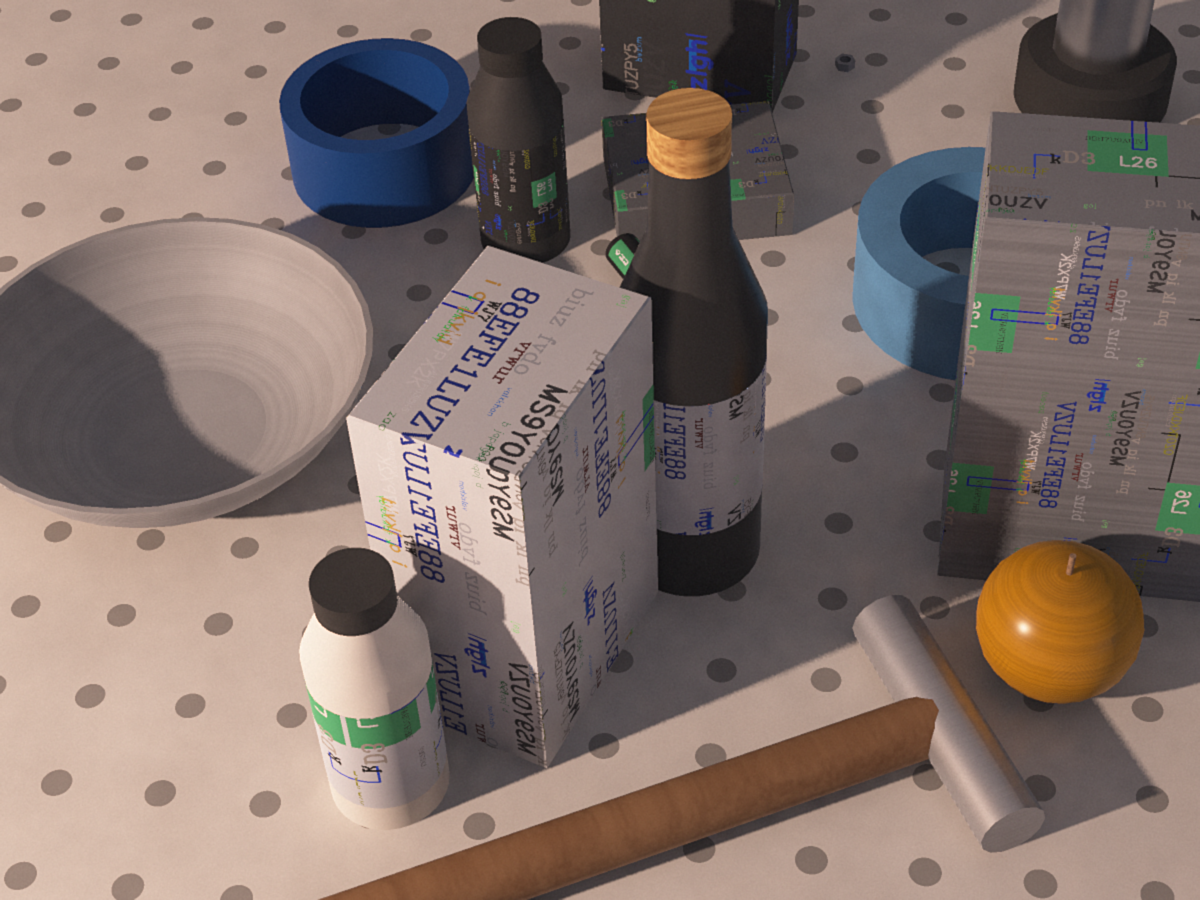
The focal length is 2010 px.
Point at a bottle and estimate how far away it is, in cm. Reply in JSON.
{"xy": [373, 693], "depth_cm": 71.8}
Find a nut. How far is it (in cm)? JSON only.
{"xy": [845, 62], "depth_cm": 111.0}
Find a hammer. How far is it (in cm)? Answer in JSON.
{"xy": [762, 783], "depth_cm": 76.1}
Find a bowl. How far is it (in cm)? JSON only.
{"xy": [174, 369], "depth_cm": 95.6}
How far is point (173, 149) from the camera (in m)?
1.080
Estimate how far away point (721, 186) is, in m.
0.720
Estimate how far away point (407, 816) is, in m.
0.777
